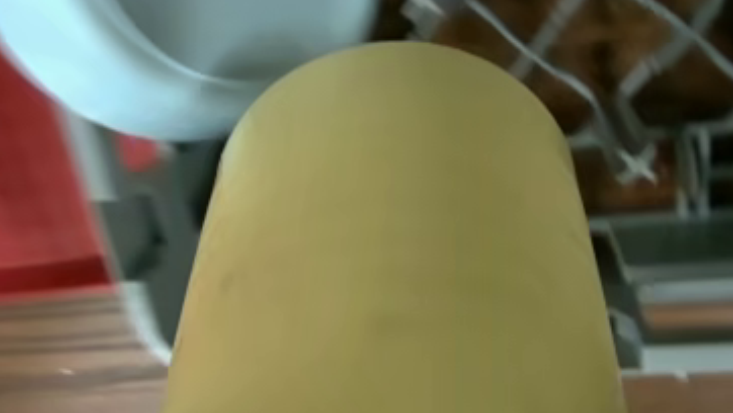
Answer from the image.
Operator: As seen in the photo, which lies farther from the camera: the surface at (671, 114) or the cup seen at (395, 294)?
Robot: The surface at (671, 114).
Operator: How far is the surface at (3, 106) from where the picture was taken?
Robot: Approx. 32.6 centimeters.
Operator: How far off is the surface at (618, 158) from whoever took this picture?
Robot: Approx. 24.7 centimeters.
Operator: how far away is the surface at (618, 158) from the cup seen at (395, 294)
Robot: Approx. 20.0 centimeters.
Operator: Depth to the surface at (272, 7), please.
Robot: Approx. 17.7 centimeters.
Operator: Straight-line distance, the surface at (361, 104) to the surface at (365, 296)?
Robot: Approx. 3.1 centimeters.
